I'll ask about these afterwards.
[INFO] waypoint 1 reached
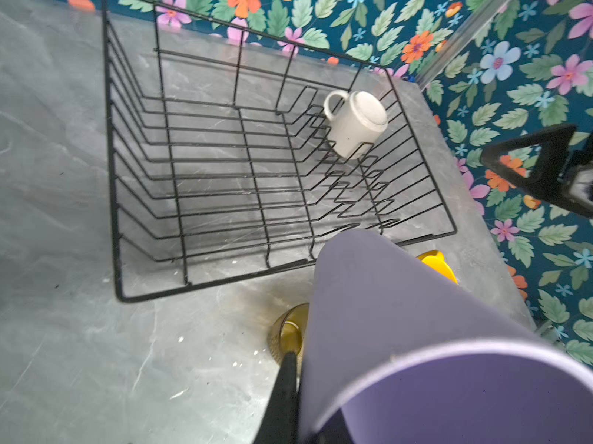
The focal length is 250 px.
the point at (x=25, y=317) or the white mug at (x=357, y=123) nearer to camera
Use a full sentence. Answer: Between the point at (x=25, y=317) and the white mug at (x=357, y=123), the lens is nearest to the point at (x=25, y=317).
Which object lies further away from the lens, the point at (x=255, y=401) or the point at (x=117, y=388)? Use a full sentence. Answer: Between the point at (x=255, y=401) and the point at (x=117, y=388), the one lying at greater depth is the point at (x=255, y=401).
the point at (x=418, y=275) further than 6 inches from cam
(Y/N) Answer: N
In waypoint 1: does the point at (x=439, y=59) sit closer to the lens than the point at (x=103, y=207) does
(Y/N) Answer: N
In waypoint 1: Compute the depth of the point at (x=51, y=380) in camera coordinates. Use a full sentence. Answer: The camera's distance to the point at (x=51, y=380) comes out to 9.6 inches.
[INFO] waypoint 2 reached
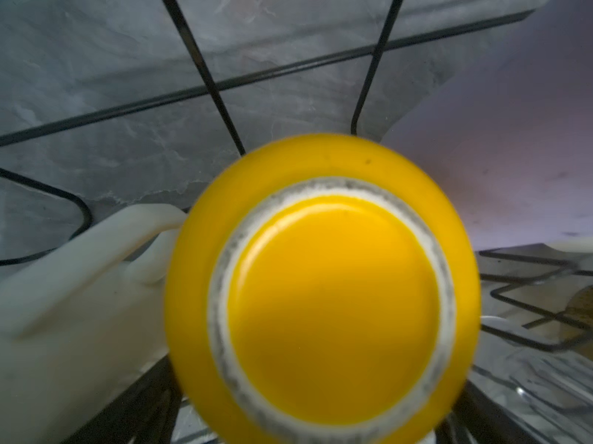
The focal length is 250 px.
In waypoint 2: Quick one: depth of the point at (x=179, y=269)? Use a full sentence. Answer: The scene depth at the point at (x=179, y=269) is 2.3 inches.
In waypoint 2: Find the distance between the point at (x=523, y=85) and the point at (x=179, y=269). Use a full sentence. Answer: In the real scene, the point at (x=523, y=85) and the point at (x=179, y=269) are separated by 3.8 inches, point to point.
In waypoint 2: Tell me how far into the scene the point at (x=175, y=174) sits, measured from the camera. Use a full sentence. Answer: The camera is separated from the point at (x=175, y=174) by 6.9 inches.
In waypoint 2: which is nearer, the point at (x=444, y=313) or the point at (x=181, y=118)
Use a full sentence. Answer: When the point at (x=444, y=313) and the point at (x=181, y=118) are compared by distance to the camera, the closer is the point at (x=444, y=313).
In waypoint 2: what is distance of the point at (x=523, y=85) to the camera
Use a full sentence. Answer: As far as I can tell, the point at (x=523, y=85) is 2.5 inches from the camera.
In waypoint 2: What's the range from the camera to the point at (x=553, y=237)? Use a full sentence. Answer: Looking through the camera, the point at (x=553, y=237) is about 3.1 inches away.
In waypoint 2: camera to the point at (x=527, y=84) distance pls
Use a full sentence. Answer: Along the camera's viewing axis, the point at (x=527, y=84) is 2.5 inches out.
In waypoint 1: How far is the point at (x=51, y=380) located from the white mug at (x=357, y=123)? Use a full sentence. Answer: The actual distance between the point at (x=51, y=380) and the white mug at (x=357, y=123) is close to 18.9 inches.
